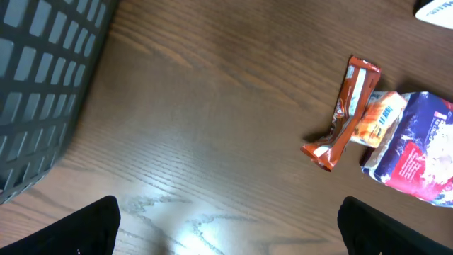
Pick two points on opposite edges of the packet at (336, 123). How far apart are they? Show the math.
True span: about 16.9 cm
Edge pixels: (315, 162), (369, 63)
Apparent span = sqrt((369 - 315)^2 + (162 - 63)^2) = 113 px
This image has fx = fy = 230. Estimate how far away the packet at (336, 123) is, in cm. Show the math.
Distance from the camera = focal length * true span / apparent span = 230 * 16.9 / 113 = 34.4 cm
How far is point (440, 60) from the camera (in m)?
0.351
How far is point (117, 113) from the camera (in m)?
0.326
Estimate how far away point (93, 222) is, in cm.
7.8
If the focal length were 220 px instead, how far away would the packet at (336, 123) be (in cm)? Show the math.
Distance from the camera = focal length * true span / apparent span = 220 * 16.9 / 113 = 32.9 cm
